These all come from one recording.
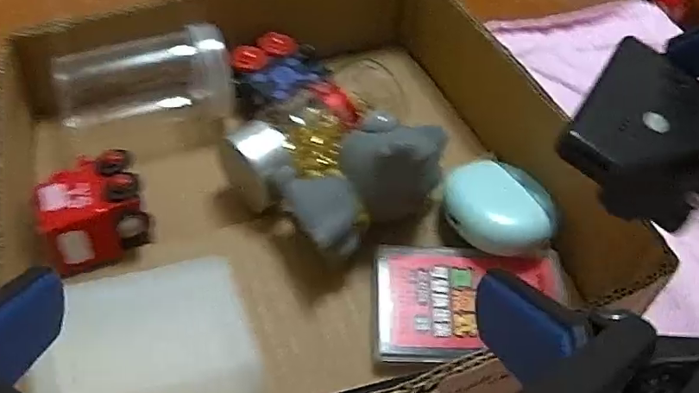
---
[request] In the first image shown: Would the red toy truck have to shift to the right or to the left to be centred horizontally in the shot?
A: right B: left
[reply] A
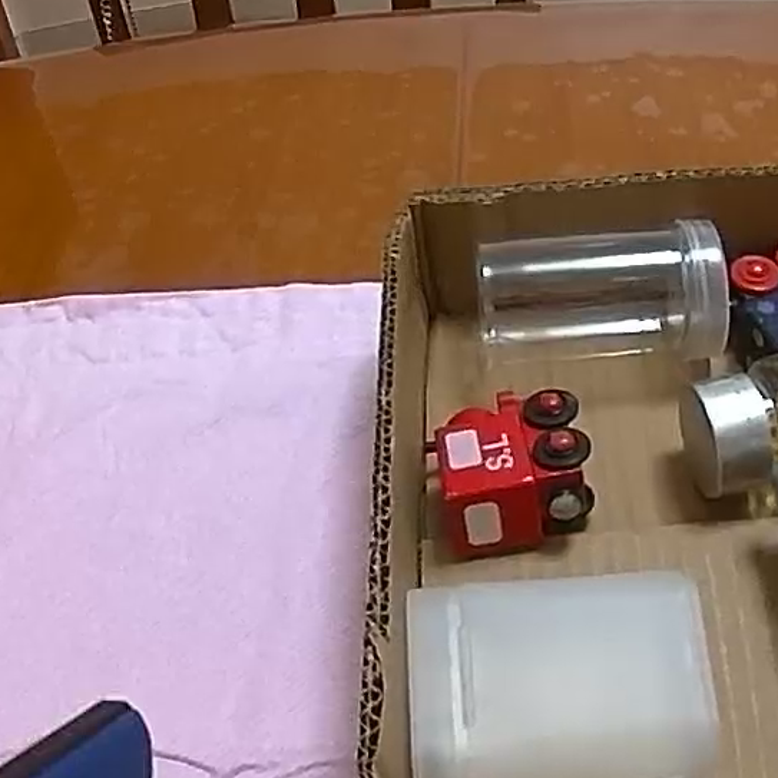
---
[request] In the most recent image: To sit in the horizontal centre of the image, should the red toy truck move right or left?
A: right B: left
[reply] B
